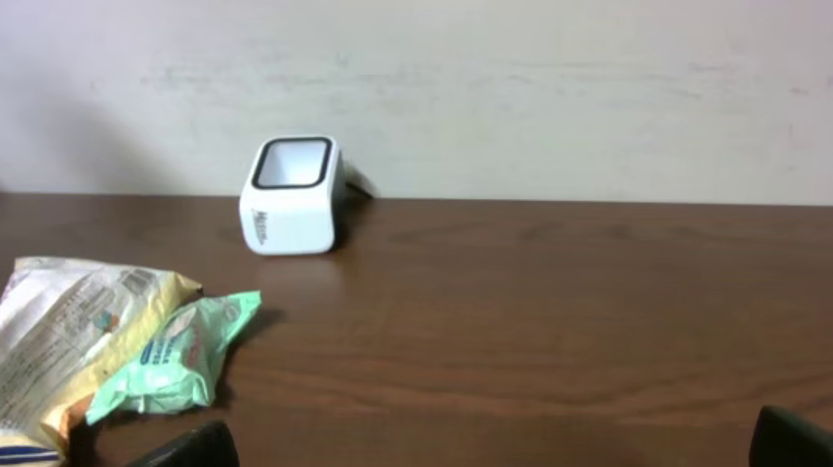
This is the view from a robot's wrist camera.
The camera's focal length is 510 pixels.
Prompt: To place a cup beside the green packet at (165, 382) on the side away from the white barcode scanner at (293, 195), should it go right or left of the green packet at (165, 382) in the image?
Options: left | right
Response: left

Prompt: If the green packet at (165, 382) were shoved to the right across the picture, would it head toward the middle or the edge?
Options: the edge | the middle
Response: the middle

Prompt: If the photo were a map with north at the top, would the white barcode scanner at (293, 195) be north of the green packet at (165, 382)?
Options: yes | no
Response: yes

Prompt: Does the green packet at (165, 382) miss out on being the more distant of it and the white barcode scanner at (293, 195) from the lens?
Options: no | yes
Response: yes

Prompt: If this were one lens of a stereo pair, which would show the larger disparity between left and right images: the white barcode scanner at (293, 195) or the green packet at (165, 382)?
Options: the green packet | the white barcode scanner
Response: the green packet

